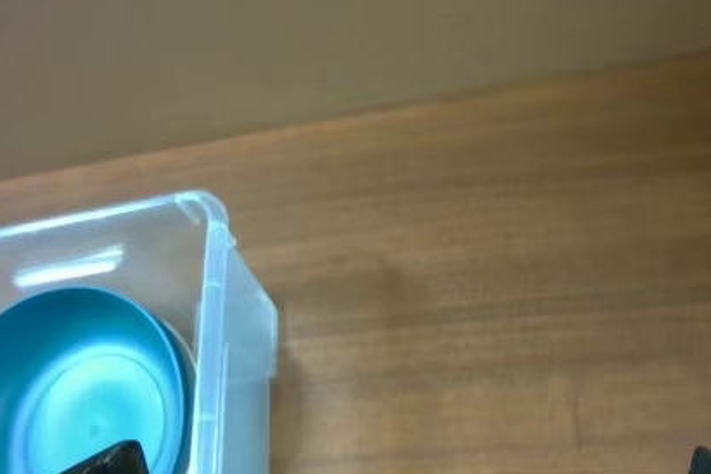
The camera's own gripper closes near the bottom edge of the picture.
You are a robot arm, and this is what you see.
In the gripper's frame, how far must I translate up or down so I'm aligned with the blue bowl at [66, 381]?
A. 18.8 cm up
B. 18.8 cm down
B

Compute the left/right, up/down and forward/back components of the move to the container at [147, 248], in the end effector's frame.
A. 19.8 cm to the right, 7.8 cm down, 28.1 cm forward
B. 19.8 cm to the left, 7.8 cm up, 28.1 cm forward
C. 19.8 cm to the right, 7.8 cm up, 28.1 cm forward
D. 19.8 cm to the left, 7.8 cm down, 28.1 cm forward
D

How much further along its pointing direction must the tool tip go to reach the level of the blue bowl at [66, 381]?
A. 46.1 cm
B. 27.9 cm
B

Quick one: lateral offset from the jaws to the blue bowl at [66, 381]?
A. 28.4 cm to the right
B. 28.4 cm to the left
B

